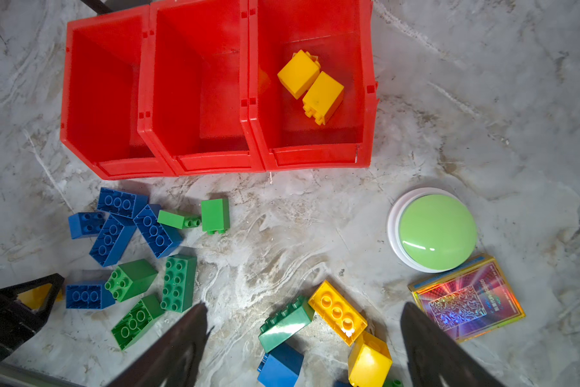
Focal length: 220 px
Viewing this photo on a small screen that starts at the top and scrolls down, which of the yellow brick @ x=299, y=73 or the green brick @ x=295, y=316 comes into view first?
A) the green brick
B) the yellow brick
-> B)
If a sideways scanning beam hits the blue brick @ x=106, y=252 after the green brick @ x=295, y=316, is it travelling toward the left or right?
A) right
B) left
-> B)
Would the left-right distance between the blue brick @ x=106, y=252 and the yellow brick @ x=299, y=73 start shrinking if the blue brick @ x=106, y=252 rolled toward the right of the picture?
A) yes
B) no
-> A)
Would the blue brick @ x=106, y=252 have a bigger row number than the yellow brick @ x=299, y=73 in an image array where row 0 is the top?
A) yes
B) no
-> A)
